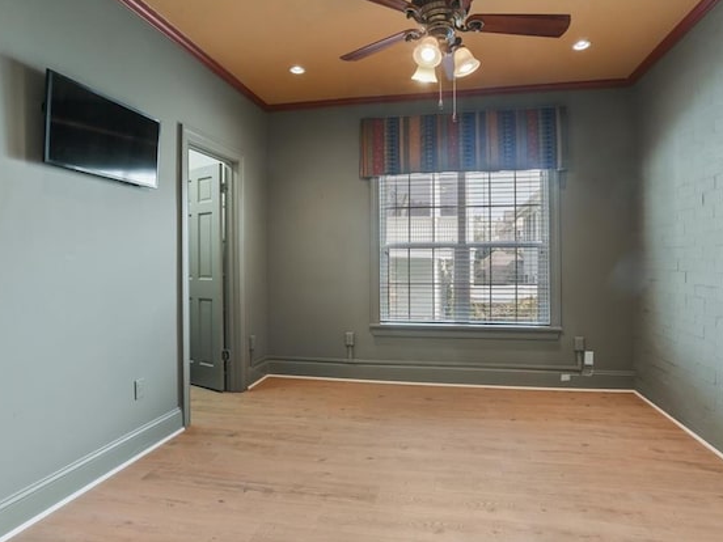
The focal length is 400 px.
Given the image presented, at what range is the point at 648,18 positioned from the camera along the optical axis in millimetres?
2527

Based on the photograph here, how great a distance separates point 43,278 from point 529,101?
384 centimetres

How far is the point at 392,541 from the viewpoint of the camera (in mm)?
1694

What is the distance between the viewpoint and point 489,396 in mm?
3459

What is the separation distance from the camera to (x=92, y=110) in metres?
2.14

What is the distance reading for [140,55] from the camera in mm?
2574

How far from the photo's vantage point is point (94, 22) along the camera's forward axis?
2.27 meters

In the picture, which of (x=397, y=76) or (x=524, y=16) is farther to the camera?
(x=397, y=76)

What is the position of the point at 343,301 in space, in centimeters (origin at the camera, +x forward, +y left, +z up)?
(404, 17, -31)

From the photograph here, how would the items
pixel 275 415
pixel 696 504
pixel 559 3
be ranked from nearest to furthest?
1. pixel 696 504
2. pixel 559 3
3. pixel 275 415

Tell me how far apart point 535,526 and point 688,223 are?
2.29 meters

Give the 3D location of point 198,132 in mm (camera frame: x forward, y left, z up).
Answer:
(3087, 1236, 1054)

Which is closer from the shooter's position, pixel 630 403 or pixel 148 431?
pixel 148 431

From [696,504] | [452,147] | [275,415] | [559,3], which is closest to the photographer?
[696,504]

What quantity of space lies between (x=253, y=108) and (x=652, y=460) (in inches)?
166

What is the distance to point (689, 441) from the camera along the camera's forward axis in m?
2.50

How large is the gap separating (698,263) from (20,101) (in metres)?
3.94

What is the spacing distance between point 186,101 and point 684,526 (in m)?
3.83

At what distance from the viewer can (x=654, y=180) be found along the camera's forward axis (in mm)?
3099

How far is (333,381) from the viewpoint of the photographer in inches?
156

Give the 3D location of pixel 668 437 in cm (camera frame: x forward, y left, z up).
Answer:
(256, -205, -111)

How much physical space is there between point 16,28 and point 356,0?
1706 millimetres

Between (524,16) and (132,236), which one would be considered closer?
(524,16)
